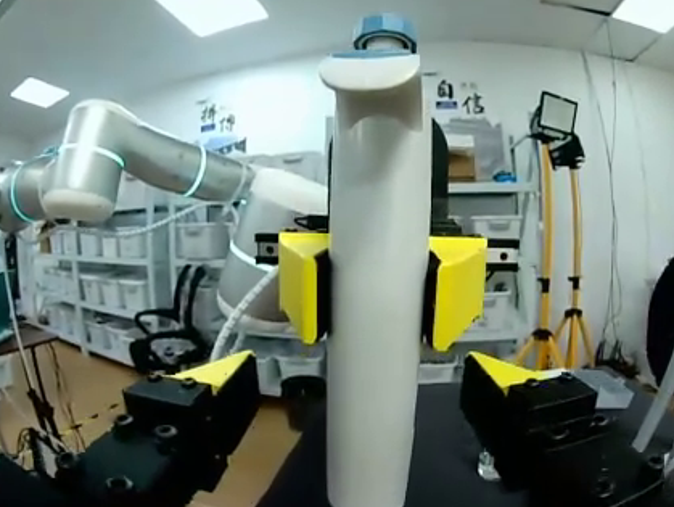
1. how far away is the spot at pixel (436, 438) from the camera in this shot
0.491 meters.
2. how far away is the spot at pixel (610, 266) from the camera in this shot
1.947 meters.
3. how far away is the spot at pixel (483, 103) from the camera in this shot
2.154 meters.
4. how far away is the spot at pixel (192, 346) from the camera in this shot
1.733 meters.
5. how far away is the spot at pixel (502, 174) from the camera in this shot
1.754 meters.
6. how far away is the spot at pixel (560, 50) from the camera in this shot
1.963 meters.
